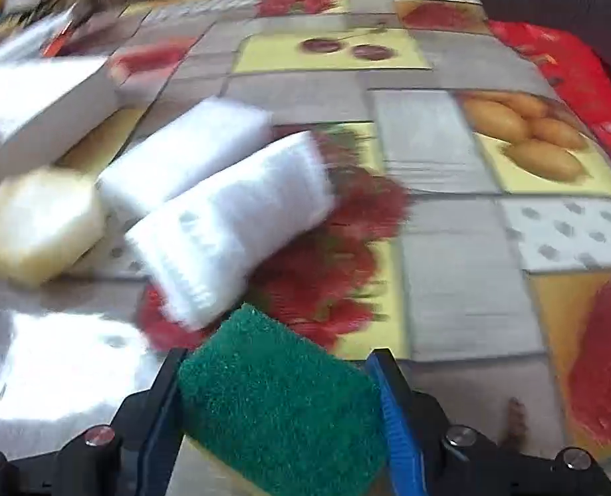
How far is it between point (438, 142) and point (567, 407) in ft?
0.51

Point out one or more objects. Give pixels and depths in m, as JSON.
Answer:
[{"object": "green scouring sponge", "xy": [284, 427], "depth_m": 0.092}]

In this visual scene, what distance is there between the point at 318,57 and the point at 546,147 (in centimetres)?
19.5

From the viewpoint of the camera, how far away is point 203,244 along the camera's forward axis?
0.447 feet

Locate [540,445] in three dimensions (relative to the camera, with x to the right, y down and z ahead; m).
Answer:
(0.078, 0.064, 0.107)

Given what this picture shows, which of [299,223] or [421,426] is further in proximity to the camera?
[299,223]

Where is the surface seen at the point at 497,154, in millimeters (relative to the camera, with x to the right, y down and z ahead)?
(108, -52, 208)

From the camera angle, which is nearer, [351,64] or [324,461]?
[324,461]

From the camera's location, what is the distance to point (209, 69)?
1.037 ft

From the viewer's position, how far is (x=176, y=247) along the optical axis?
0.453 feet

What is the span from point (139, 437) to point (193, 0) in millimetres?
556

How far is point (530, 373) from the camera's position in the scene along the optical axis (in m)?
0.12

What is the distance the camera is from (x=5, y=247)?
6.03 inches

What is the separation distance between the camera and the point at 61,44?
0.40 m

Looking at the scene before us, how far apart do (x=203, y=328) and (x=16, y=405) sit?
8.4 centimetres

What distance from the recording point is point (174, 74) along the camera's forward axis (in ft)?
1.04

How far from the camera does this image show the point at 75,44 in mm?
427

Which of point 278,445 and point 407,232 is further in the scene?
point 407,232
